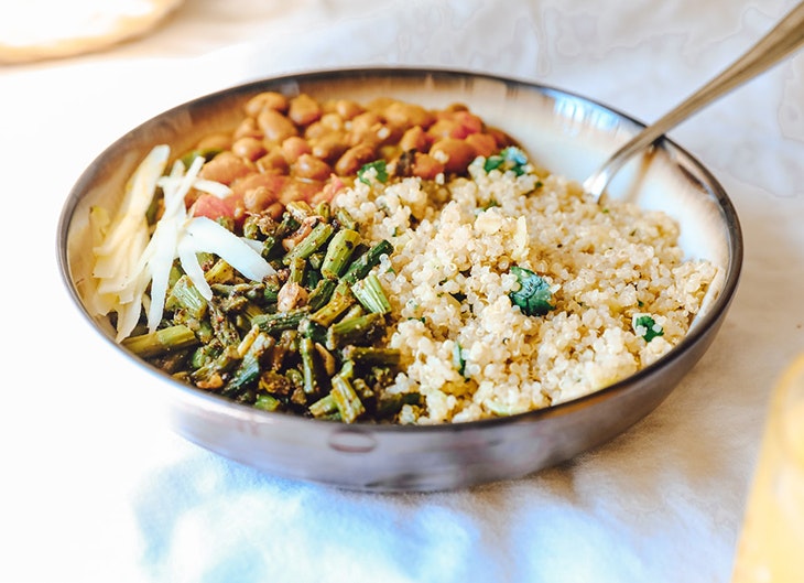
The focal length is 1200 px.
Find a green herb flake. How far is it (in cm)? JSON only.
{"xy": [531, 293], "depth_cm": 34.9}
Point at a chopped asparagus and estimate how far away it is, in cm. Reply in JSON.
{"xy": [161, 342], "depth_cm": 35.1}
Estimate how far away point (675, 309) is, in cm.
36.1
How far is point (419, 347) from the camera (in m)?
0.335
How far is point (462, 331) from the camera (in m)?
0.341
